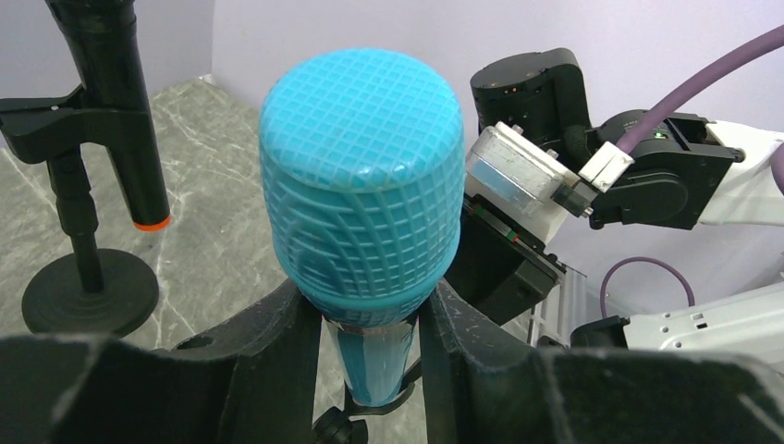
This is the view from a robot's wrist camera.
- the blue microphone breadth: 3.7 centimeters.
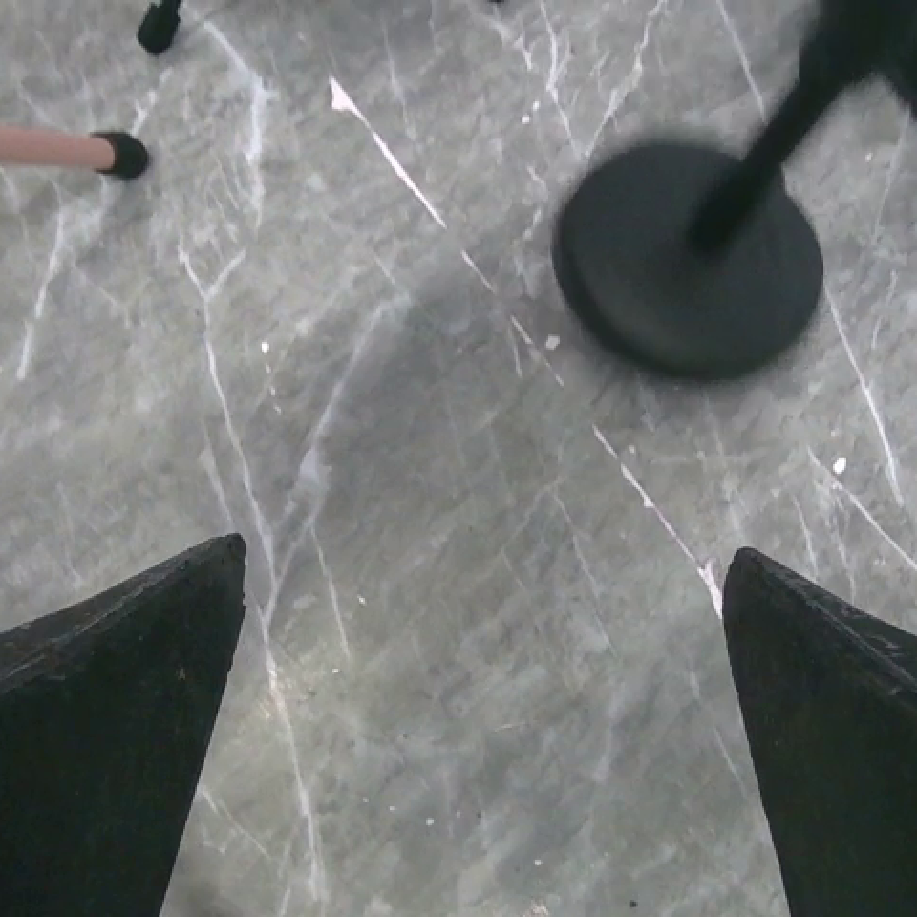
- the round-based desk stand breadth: 10.7 centimeters.
